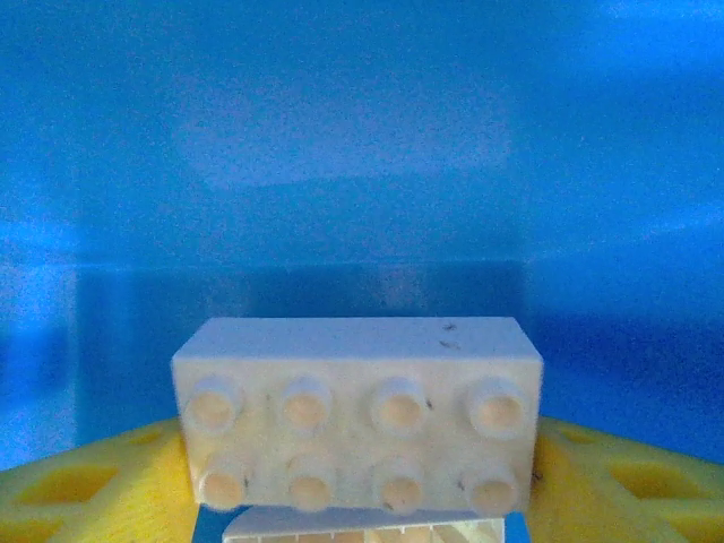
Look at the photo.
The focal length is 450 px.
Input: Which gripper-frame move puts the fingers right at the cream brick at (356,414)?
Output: 1 millimetre left, 15 millimetres up and 8 millimetres back, gripper frame.
